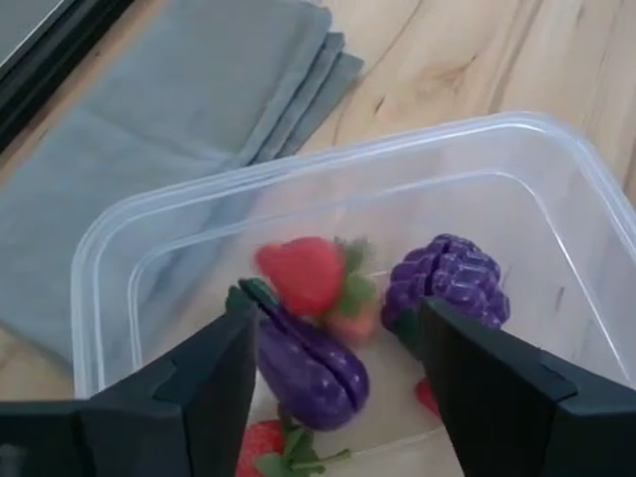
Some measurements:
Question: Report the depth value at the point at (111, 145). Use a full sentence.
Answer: Seen from the camera, the point at (111, 145) lies at a depth of 23 cm.

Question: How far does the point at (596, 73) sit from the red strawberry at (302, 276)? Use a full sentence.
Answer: Measured point to point, the red strawberry at (302, 276) and the point at (596, 73) are 23 cm apart.

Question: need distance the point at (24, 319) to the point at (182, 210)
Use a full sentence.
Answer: The distance from the point at (24, 319) to the point at (182, 210) is 10 cm.

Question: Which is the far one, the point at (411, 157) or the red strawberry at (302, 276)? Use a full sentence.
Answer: Comparing the red strawberry at (302, 276) and the point at (411, 157), the more distant object is the red strawberry at (302, 276).

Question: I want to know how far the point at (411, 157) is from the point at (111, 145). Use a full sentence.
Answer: The actual distance between the point at (411, 157) and the point at (111, 145) is close to 17 cm.

